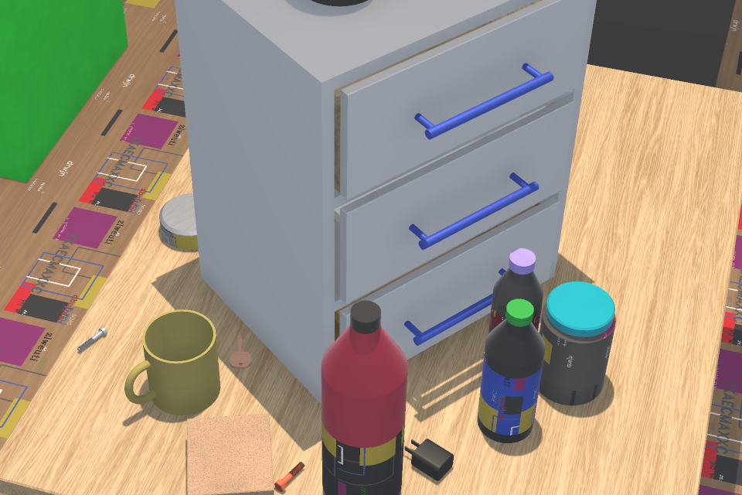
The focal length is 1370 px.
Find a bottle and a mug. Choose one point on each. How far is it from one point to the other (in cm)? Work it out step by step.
Bottle: at (511, 376), depth ≈ 153.3 cm
Mug: at (178, 378), depth ≈ 159.1 cm
Offset across the image ≈ 38.0 cm
Depth offset = 159.1 − 153.3 = 5.8 cm
Total distance = √(offset across the image² + depth offset²) = √(38.0² + 5.8²) = 38.4 cm
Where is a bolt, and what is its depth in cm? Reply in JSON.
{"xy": [288, 477], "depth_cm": 156.1}
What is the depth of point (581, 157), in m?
2.001
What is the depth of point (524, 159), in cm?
159.4
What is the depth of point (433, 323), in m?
1.675
